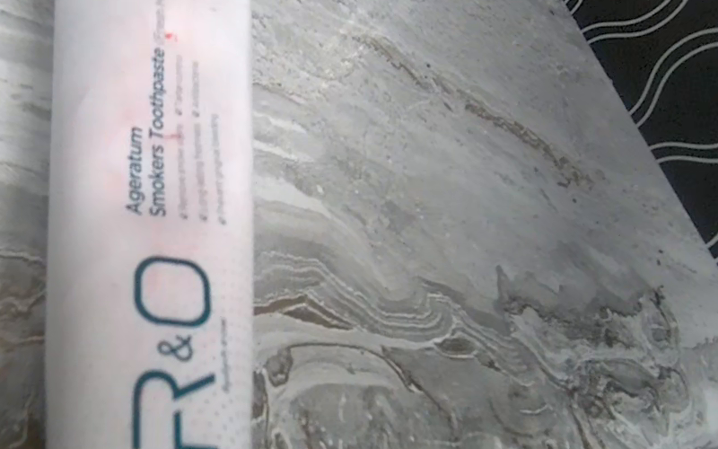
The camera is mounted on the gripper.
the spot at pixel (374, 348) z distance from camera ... 16.3 cm
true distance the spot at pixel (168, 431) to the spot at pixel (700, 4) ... 40.6 cm
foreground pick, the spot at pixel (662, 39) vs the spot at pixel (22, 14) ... the spot at pixel (22, 14)
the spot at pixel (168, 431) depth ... 8.1 cm
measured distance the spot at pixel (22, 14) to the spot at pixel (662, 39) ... 37.3 cm
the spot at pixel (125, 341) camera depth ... 8.4 cm
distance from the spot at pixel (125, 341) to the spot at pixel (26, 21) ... 9.4 cm
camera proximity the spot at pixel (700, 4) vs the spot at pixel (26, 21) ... the spot at pixel (26, 21)
